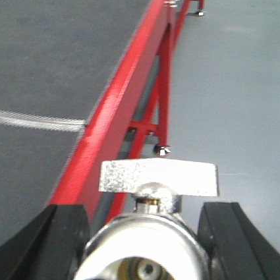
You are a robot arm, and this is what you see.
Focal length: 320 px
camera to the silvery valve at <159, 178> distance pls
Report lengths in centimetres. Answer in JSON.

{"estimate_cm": 15.7}

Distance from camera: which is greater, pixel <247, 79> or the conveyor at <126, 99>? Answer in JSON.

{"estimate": "pixel <247, 79>"}

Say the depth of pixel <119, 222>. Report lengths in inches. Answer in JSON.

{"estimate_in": 4.3}

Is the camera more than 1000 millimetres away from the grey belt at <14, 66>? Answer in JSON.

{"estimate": false}

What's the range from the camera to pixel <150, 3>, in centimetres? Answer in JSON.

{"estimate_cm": 82.0}

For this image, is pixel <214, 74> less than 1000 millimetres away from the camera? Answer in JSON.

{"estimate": false}

